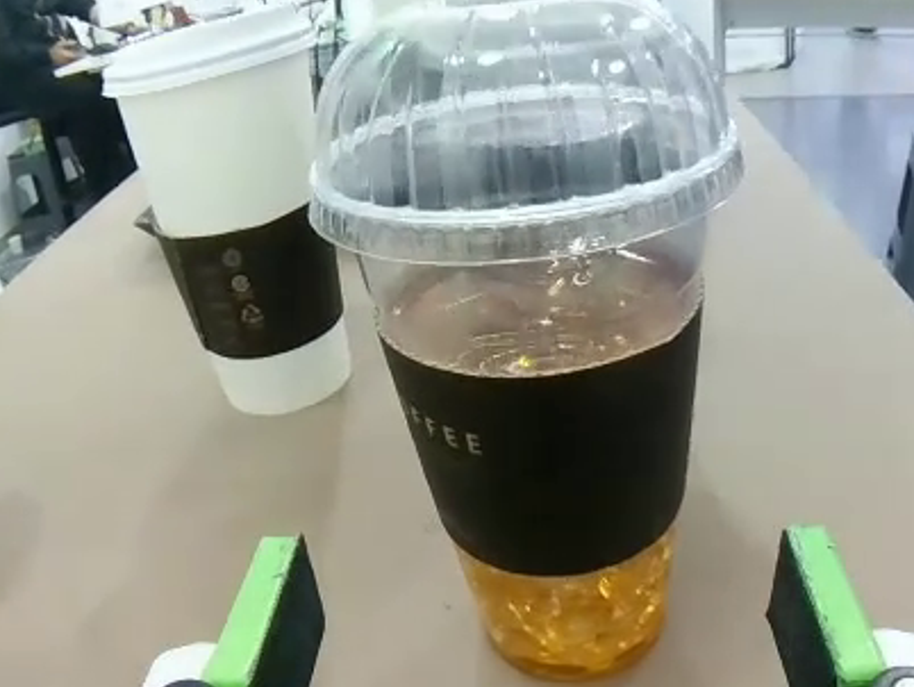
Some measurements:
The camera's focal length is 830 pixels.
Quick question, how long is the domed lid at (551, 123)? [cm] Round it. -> 8
